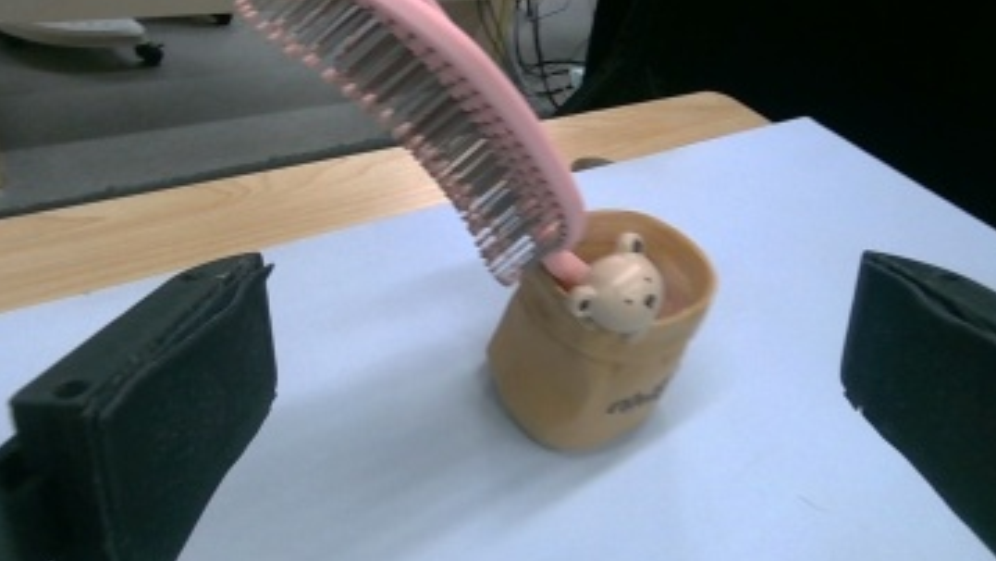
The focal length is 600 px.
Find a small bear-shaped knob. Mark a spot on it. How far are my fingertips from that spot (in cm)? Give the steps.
Where the fingertips would meet: pixel (545, 279), depth ≈ 11.4 cm
Small bear-shaped knob: pixel (617, 290), depth ≈ 19.7 cm
Forward = object depth - fingertip depth = 19.7 - 11.4 = 8.3 cm
Right of the fingertips ≈ 3.1 cm
Down from the fingertips ≈ 0.9 cm
Distance = √(forward² + right² + down²) = √(8.3² + 3.1² + 0.9²) = 8.9 cm
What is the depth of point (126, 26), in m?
1.566
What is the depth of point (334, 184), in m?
0.406
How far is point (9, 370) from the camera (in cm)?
24.3
